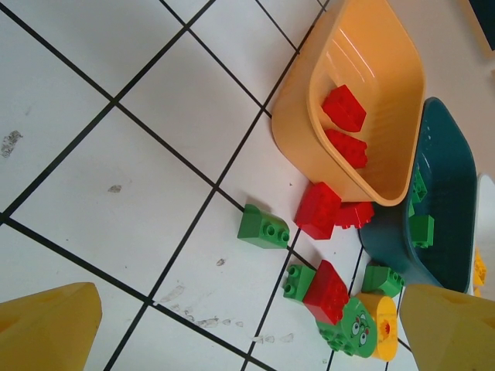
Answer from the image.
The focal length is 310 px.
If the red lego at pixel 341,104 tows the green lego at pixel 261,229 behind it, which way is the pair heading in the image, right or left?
right
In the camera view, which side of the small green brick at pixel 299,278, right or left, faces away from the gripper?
right
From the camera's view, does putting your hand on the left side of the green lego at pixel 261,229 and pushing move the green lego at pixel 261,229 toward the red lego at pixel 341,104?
yes
